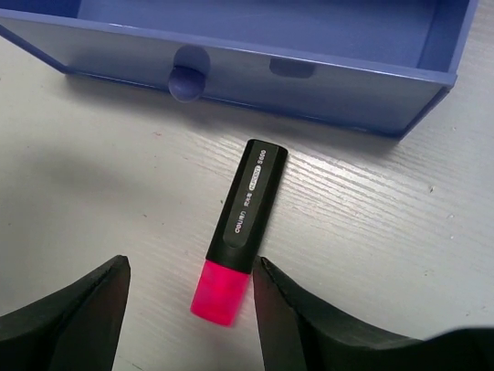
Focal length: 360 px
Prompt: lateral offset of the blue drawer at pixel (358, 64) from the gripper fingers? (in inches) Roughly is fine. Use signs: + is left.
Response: -2

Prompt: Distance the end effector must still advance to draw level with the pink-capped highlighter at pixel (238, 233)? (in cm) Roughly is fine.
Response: 4

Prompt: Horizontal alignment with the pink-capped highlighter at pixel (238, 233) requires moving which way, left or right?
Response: right

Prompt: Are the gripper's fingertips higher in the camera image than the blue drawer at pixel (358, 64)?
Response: no

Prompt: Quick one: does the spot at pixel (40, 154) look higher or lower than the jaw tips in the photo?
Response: higher

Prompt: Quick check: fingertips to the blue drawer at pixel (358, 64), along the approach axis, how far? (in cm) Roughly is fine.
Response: 4

